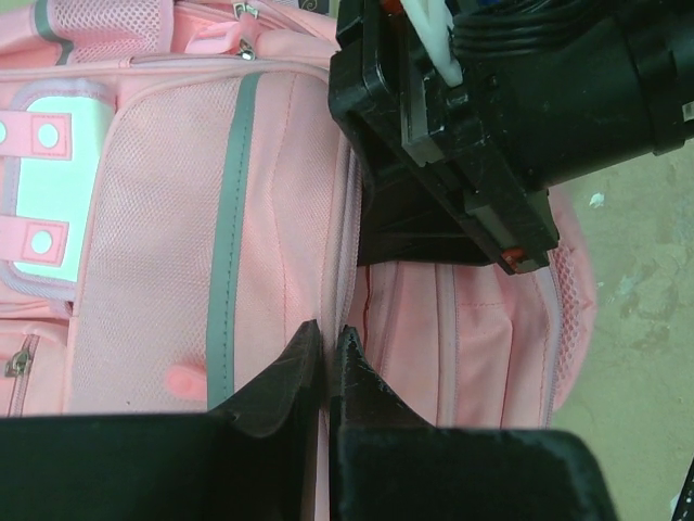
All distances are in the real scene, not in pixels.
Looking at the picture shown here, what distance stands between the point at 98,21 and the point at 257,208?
0.163 metres

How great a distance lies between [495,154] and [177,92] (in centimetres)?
14.5

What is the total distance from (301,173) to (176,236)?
0.195 ft

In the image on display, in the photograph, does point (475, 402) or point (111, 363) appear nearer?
point (111, 363)

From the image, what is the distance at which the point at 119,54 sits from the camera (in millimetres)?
228

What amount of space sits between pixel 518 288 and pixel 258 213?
12.7 centimetres

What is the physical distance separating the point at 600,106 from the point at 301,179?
0.093 meters

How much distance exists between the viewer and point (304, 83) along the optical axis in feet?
0.539

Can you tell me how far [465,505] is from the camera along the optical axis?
29mm

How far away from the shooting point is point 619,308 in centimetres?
27.5

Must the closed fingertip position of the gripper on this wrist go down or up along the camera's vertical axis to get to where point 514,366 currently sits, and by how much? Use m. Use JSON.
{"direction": "down", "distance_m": 0.025}

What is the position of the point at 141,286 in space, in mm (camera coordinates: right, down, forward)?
(-85, 9, 168)

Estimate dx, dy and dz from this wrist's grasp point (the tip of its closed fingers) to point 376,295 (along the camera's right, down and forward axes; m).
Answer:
(0.019, -0.009, 0.051)

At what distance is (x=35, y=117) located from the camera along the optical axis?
22.4 cm

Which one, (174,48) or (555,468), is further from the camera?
(174,48)

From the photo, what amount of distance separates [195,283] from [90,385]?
60mm

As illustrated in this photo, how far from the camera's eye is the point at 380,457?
31 millimetres

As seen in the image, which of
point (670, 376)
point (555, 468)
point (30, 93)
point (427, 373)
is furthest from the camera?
point (670, 376)

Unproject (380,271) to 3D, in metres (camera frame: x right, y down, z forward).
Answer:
(0.012, 0.004, 0.202)

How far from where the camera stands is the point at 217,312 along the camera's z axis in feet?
0.516

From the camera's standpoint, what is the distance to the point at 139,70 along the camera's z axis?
8.30 inches

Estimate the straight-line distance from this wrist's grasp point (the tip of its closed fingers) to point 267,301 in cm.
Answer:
2.6

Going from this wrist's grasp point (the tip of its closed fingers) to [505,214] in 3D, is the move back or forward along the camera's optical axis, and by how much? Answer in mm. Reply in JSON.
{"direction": "back", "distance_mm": 25}

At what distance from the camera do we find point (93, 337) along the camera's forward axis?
170 millimetres

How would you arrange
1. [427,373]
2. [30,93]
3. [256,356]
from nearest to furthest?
1. [256,356]
2. [427,373]
3. [30,93]

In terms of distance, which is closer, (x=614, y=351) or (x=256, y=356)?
(x=256, y=356)

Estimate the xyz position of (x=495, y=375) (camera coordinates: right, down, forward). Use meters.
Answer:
(0.068, 0.053, 0.203)
